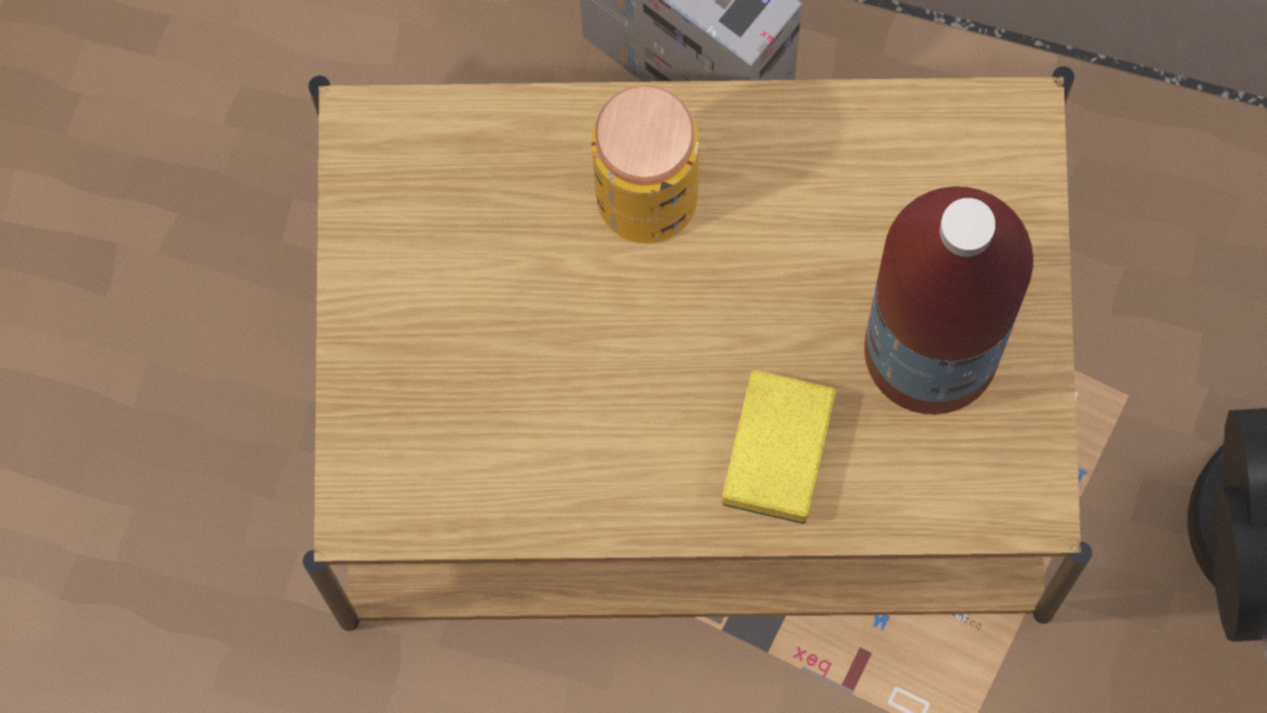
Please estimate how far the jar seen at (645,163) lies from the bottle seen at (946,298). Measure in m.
0.23 m
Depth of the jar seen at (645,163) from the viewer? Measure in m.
2.24 m
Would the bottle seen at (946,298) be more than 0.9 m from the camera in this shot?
yes
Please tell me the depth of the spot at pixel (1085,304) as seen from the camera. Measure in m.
2.63 m
